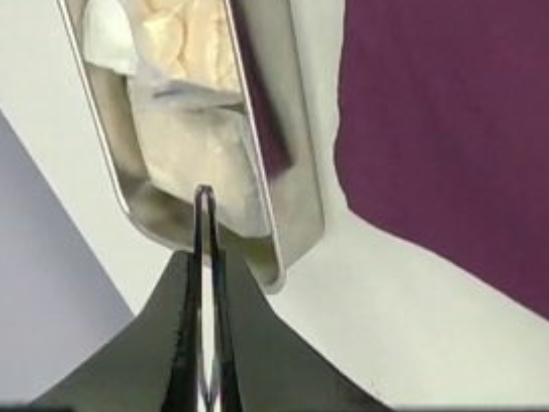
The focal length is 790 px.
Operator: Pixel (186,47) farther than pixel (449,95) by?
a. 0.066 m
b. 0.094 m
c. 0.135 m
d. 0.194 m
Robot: a.
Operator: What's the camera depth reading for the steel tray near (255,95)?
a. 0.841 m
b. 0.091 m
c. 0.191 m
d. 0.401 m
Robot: d.
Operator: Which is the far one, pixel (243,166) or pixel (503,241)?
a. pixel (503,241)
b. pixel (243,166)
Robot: b.
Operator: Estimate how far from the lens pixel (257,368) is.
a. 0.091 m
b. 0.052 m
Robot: a.
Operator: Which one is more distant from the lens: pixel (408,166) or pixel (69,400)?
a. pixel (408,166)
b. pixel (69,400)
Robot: a.
